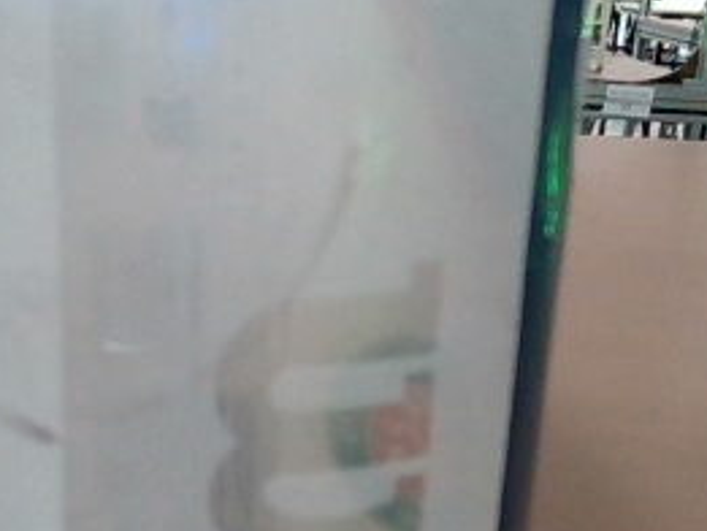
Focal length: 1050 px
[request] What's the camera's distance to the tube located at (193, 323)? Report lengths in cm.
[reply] 8.2 cm or so.
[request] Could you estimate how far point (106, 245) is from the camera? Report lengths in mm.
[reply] That's 80 mm.
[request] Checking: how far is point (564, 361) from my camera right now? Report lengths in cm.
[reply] I'd say 52.0 cm.
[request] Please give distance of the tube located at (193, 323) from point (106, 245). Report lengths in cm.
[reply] 0.9 cm
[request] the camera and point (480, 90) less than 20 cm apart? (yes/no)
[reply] yes
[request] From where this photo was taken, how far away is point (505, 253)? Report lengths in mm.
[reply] About 90 mm from the camera.
